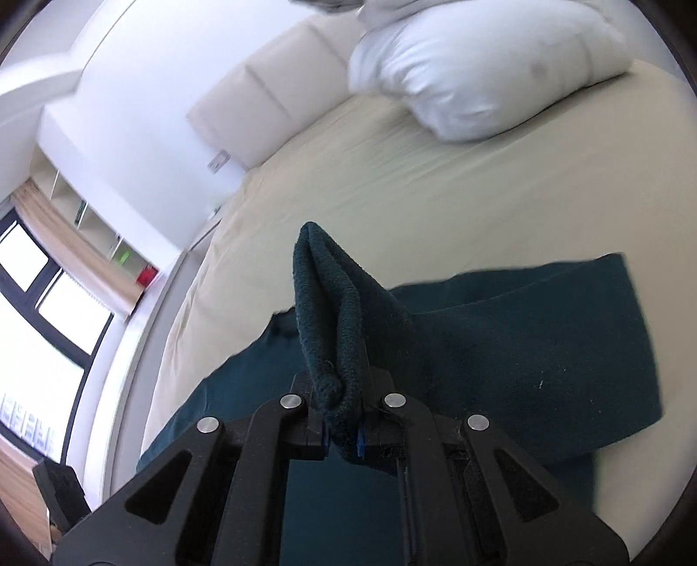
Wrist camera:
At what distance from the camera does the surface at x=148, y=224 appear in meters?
~1.76 m
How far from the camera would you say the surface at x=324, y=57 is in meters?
~1.07 m
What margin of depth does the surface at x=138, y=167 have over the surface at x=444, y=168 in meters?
~1.17 m
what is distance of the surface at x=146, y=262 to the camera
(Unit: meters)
~2.14 m
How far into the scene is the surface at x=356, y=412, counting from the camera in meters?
~0.08 m
